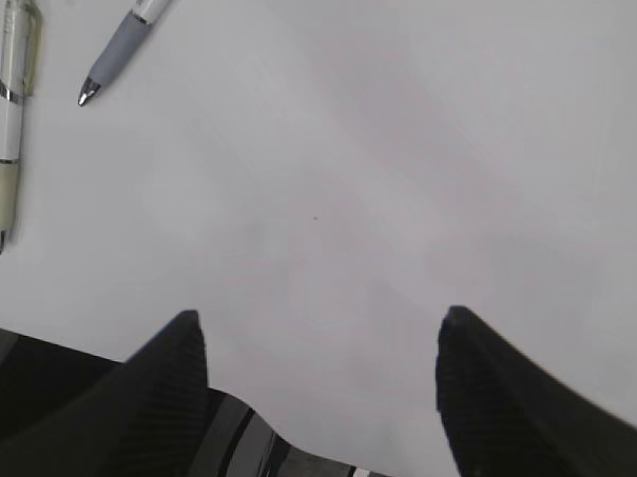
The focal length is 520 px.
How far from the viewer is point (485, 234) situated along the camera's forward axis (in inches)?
10.93

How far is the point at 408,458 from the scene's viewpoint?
0.32 meters

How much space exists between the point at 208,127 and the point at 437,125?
11.9 cm

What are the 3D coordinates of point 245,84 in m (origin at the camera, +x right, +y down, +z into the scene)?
(-0.038, -0.079, 0.263)

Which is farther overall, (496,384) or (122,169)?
(122,169)

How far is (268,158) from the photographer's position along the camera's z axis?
0.27m

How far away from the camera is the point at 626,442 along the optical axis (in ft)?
0.23

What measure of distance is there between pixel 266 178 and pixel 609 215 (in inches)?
7.12

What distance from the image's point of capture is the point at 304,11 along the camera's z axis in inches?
9.87

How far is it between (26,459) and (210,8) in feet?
0.77

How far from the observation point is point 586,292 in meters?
0.28

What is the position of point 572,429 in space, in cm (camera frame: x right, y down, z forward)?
(3.5, 2.6, 7.3)

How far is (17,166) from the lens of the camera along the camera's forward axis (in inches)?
10.93

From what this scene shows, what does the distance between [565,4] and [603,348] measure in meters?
0.18

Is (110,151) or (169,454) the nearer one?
(169,454)

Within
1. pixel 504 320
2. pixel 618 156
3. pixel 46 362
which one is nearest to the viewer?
pixel 618 156

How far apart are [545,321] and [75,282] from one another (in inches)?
10.52

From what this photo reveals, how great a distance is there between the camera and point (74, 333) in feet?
1.03

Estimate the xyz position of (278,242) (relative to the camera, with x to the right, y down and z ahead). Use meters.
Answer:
(-0.022, 0.002, 0.287)

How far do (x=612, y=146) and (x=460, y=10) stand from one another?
0.339 ft

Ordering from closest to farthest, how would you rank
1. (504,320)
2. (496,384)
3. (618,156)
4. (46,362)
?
(496,384)
(618,156)
(504,320)
(46,362)

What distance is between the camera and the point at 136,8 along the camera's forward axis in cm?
24.6

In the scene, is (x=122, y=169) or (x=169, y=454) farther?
(x=122, y=169)
